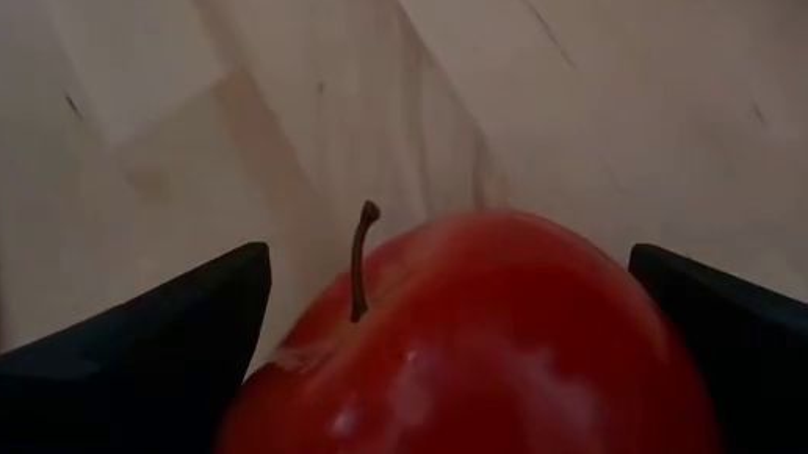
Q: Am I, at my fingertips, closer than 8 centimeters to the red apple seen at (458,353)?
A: Yes.
